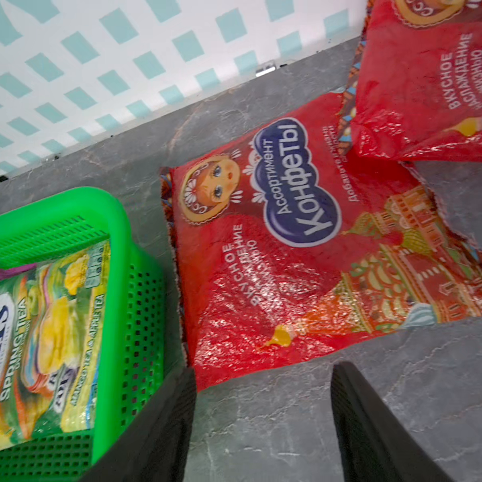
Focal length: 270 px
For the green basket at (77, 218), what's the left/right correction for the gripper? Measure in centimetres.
17.0 centimetres left
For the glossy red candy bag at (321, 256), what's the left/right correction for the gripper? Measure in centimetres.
4.1 centimetres right
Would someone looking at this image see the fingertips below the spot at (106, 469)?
no
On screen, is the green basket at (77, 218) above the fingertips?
yes
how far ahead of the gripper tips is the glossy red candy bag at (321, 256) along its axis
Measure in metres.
0.109 metres
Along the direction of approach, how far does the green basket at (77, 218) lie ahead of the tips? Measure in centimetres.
16.0 centimetres
